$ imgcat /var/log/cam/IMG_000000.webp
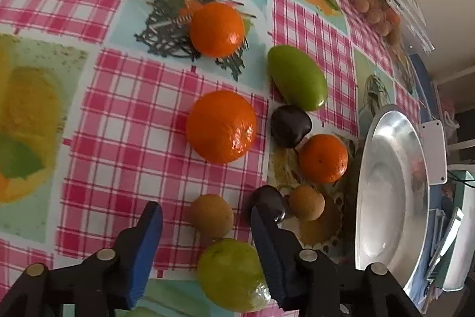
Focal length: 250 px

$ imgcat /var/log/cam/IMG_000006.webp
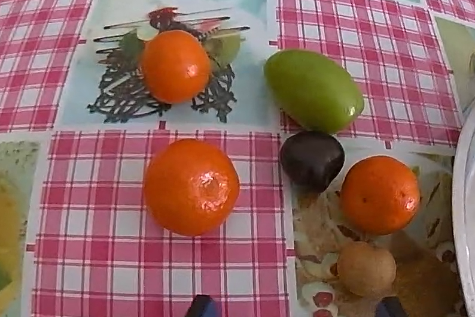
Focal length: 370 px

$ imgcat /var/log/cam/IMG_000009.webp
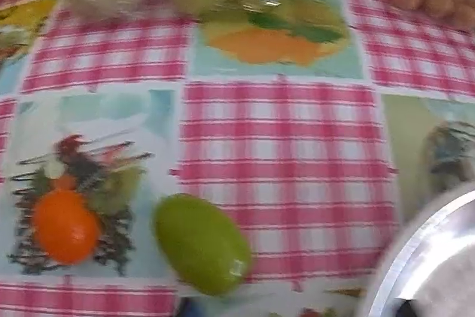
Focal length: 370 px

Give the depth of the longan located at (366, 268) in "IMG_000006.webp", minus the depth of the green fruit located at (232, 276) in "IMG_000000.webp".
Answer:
4.3 cm
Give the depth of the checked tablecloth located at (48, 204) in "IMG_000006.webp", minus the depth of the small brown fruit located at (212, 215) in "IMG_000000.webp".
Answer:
2.6 cm
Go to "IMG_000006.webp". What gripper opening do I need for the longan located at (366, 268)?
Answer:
About 2.7 cm
